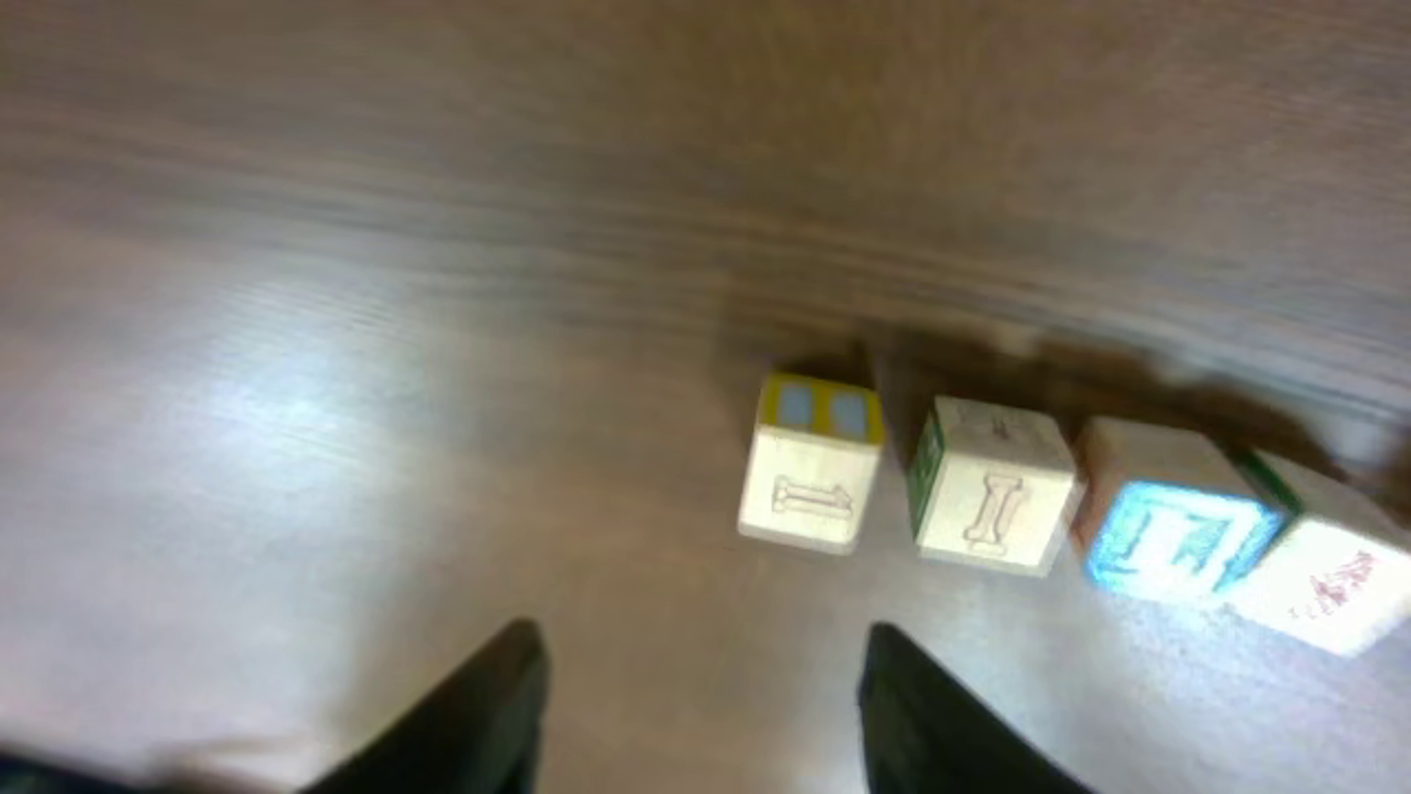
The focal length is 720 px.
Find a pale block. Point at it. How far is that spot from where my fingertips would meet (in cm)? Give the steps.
Where the fingertips would meet: pixel (697, 657), depth ≈ 9.5 cm
Pale block: pixel (993, 481), depth ≈ 17.2 cm
Forward = object depth − fingertip depth = 17.2 − 9.5 = 7.7 cm
Right of the fingertips ≈ 7.1 cm
Down from the fingertips ≈ -1.4 cm
Total distance = √(forward² + right² + down²) = √(7.7² + 7.1² + (-1.4)²) = 10.6 cm
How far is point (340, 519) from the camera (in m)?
0.260
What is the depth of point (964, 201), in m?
0.173
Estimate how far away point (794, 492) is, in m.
0.184
